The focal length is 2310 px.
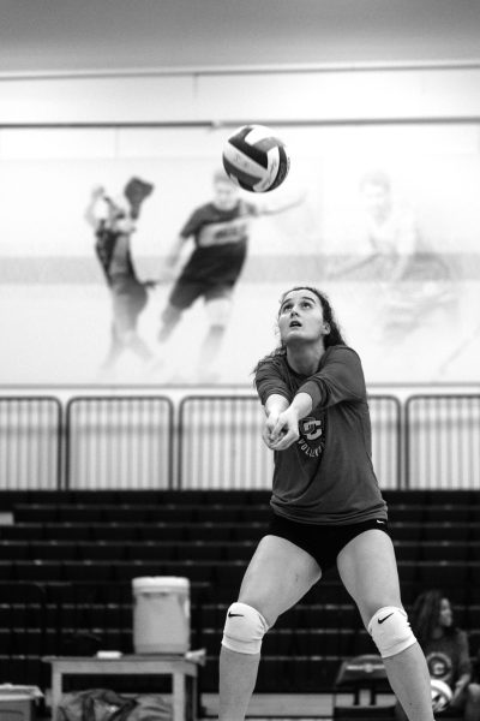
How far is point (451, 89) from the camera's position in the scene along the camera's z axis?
23985mm

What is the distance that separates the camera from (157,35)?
75.6 feet

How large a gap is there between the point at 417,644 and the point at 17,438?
1575 centimetres

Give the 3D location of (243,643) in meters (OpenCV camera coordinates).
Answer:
(0.01, 1.01, 8.23)

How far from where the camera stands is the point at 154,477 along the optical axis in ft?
77.5

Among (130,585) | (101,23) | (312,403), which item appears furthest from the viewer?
(101,23)

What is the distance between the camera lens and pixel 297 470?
28.3ft

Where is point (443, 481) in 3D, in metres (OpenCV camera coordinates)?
(2.04, 1.21, 23.25)

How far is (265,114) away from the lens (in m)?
24.1

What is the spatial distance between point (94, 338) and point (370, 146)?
345cm

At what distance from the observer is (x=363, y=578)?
830 centimetres

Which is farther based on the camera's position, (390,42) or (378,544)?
(390,42)

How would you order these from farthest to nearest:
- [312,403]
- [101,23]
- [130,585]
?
[101,23], [130,585], [312,403]

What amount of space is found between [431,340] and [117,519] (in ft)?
14.0

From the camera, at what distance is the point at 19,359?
2372cm

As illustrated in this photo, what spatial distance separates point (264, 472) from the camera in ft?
76.6

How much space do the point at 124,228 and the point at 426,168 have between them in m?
3.16

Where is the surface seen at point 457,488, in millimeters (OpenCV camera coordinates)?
(2163, 1269, 22983)

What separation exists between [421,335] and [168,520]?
3.93 metres

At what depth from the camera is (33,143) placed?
24.3 m

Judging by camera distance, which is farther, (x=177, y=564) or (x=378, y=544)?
(x=177, y=564)

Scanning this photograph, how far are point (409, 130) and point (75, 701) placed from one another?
1170 cm

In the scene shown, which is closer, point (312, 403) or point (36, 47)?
point (312, 403)
